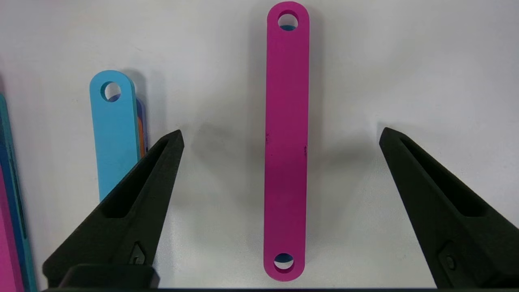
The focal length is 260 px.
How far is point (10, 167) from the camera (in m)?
0.14
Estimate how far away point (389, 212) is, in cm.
13.0
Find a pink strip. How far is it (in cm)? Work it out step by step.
Pixel: (286, 142)
Edges: (265, 141), (307, 141)
Size in the image = 307 - 265 = 42 px
True size ≈ 1.9 cm
Depth = focal length · true size / size in the image = 260 · 1.9 / 42 = 11.8 cm
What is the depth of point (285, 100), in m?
0.12
